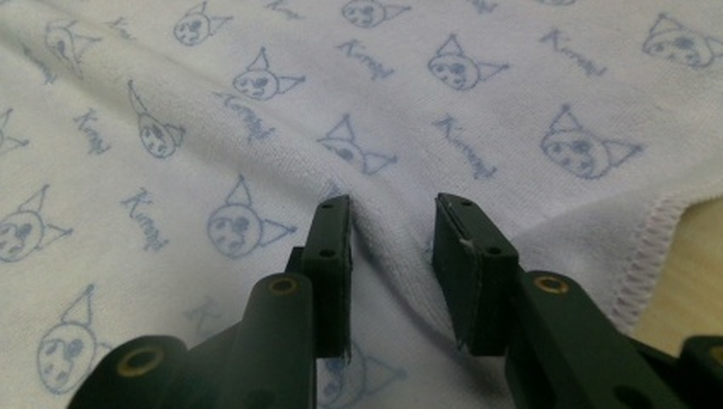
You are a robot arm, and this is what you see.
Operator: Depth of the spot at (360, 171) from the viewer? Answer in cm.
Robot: 12 cm.
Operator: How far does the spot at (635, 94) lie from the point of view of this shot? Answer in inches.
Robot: 5 in.
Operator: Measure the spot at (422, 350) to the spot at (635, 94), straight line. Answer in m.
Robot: 0.12 m.
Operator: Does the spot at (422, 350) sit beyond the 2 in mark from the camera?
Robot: Yes.
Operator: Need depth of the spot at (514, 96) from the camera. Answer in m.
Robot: 0.14 m.
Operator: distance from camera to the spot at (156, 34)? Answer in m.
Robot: 0.19 m.
